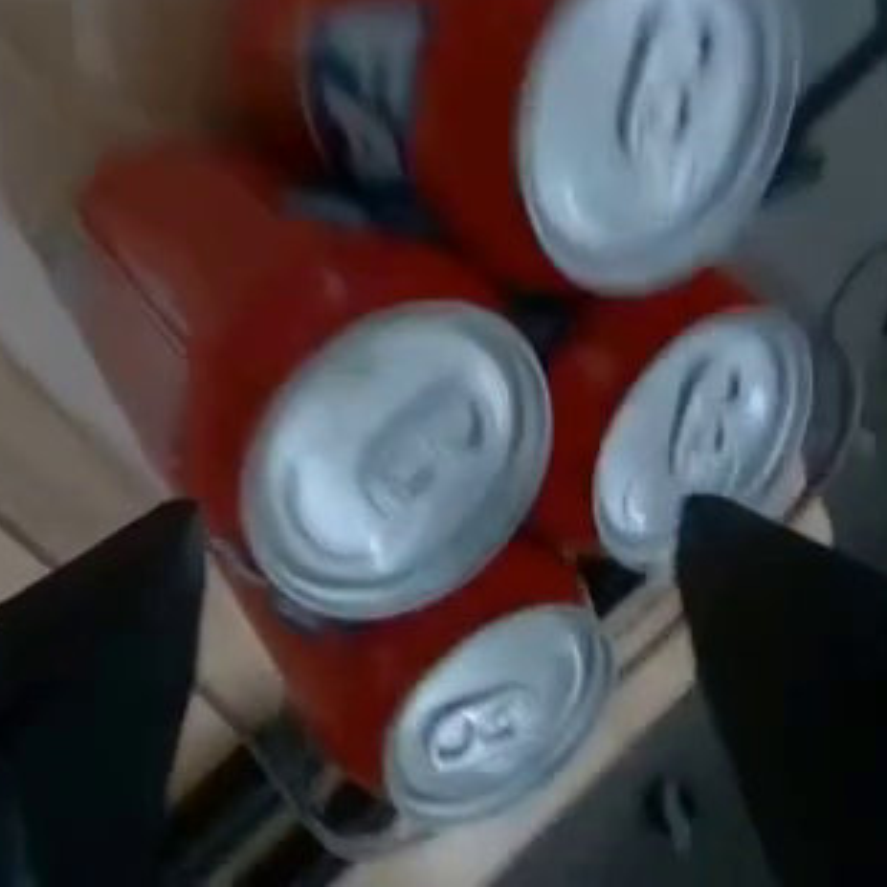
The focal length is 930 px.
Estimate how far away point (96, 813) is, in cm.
7.2
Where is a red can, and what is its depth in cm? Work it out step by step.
Position in the image: (345, 397)
Edge pixels: (177, 481), (413, 245)
Span in pixels = sqrt((413 - 177)^2 + (481 - 245)^2) = 334 px
Actual span: about 5.2 cm
Depth = focal length * actual span / span in pixels = 930 * 5.2 / 334 = 14.5 cm
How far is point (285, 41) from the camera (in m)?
0.187
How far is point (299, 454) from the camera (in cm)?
13.3
